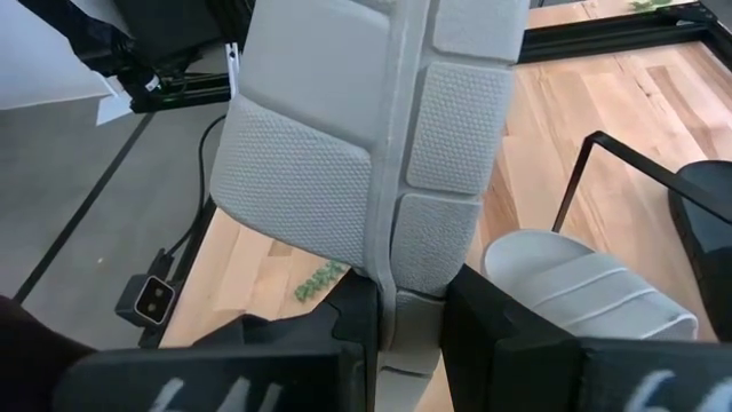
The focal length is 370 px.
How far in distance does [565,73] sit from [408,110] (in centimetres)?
61.3

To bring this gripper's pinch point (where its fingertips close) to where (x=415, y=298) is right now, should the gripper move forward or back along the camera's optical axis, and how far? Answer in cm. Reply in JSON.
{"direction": "back", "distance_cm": 2.0}

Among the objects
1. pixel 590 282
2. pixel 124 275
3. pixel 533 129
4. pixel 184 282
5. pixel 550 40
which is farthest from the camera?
pixel 124 275

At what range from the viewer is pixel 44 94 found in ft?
9.65

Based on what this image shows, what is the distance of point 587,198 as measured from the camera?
428 millimetres

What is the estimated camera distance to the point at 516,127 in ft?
1.73

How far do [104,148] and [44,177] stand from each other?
40.3 centimetres

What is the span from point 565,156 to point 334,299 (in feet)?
1.58

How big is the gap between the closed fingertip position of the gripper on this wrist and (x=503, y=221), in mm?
352

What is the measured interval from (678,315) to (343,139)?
0.848 ft

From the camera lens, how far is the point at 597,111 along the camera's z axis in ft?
1.69

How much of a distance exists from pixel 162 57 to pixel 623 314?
810 mm

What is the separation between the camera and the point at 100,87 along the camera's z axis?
2.93 m

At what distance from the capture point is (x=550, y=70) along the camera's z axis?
59.4 cm

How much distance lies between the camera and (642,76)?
0.55 meters

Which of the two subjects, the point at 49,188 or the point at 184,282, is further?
the point at 49,188

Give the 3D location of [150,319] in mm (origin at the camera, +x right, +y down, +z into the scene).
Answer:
(-245, 124, 404)

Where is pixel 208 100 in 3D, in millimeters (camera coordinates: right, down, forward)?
(-326, -213, 734)

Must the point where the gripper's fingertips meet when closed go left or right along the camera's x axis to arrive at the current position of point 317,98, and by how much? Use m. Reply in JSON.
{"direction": "left", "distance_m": 0.023}

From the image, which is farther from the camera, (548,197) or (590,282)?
(548,197)

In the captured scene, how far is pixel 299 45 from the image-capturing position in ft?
0.26

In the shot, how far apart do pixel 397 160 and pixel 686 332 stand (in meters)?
0.26

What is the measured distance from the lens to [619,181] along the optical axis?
17.09 inches

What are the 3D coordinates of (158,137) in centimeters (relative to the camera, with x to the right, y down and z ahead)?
(-137.4, -44.4, 236.1)

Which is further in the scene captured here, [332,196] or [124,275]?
[124,275]

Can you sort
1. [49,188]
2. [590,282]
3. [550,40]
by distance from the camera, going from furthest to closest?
[49,188]
[550,40]
[590,282]

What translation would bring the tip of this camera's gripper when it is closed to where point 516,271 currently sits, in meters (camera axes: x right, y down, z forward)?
(0.105, 0.033, 0.188)
